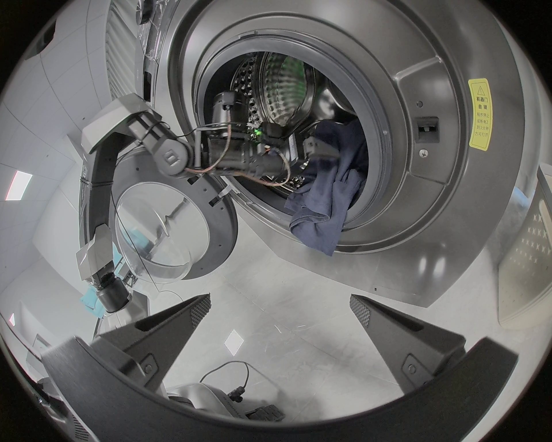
depth of pixel <334, 103>
Close to 308 millimetres.

How far into the scene is pixel <363, 142>, counting from the camera?
The camera is 205 millimetres from pixel <363, 142>.

Determine the distance from pixel <281, 223> to pixel <189, 329>.
The distance is about 306 millimetres.

If you stretched a string from pixel <363, 142> straight to pixel <289, 347>, how long would it be?
About 598 millimetres, straight-line.

How far away does pixel <189, 329> sit from the point where this was shot?
Approximately 71 millimetres.

What's the depth of pixel <232, 300> in this frame?
Its depth is about 678 millimetres.

